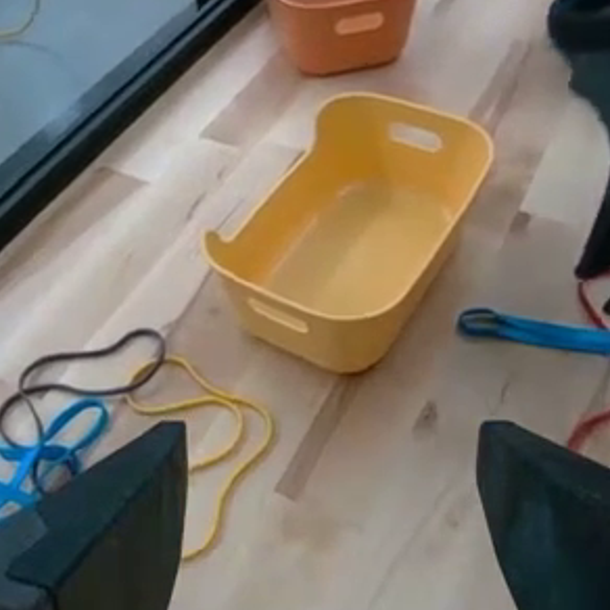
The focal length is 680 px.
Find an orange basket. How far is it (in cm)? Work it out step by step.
Location: (320, 19)
Edges: (270, 11), (412, 11)
Size in pixels = 412 - 270 = 142 px
Real size: about 9.9 cm
Distance from the camera = focal length * real size / size in pixels = 680 * 9.9 / 142 = 47.4 cm
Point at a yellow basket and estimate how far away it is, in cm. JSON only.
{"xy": [331, 262], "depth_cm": 38.4}
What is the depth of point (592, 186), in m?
0.408
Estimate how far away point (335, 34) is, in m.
0.468
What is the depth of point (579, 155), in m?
0.426
